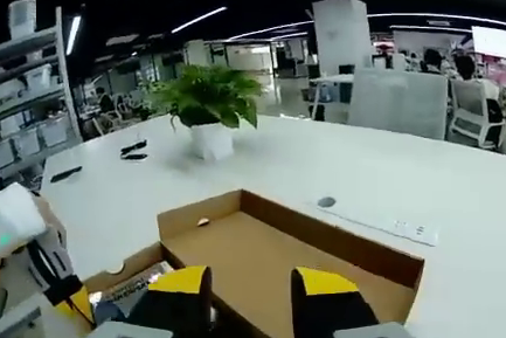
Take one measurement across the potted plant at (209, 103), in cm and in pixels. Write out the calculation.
Actual size ≈ 24.5 cm
Edge pixels: (185, 124), (244, 74)
Apparent size = √((244 - 185)² + (124 - 74)²) = 77 px
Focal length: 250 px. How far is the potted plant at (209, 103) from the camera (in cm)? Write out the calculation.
Distance from the camera = focal length × actual size / apparent size = 250 × 24.5 / 77 = 79.5 cm
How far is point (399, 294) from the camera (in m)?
0.204
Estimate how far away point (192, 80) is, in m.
0.717
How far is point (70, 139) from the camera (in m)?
1.912
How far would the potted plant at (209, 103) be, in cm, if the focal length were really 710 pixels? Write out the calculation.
Distance from the camera = focal length × actual size / apparent size = 710 × 24.5 / 77 = 225.9 cm
